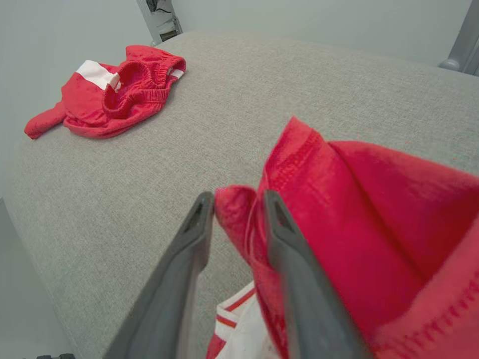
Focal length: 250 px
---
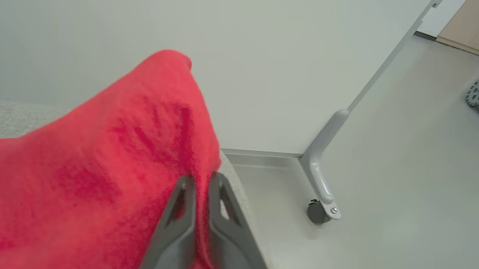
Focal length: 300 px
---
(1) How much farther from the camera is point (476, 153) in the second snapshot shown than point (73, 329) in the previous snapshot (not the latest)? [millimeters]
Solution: 1470 mm.
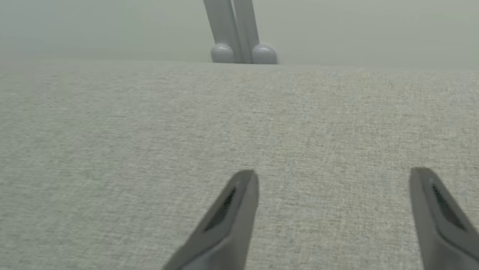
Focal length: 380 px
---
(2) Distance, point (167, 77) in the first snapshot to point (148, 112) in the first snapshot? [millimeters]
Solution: 71 mm.
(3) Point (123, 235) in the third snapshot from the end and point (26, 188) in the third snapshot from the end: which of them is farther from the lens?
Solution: Point (26, 188) in the third snapshot from the end.
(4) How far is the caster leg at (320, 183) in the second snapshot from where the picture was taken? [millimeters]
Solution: 816 mm.
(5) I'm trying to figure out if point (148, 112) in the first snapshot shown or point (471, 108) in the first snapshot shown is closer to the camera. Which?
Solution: Point (471, 108) in the first snapshot shown.
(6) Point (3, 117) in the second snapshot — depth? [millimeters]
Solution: 227 mm.
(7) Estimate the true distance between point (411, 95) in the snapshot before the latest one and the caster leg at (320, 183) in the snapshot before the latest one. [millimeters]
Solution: 1375 mm.
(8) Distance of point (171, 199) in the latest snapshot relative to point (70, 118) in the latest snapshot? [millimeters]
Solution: 118 mm.
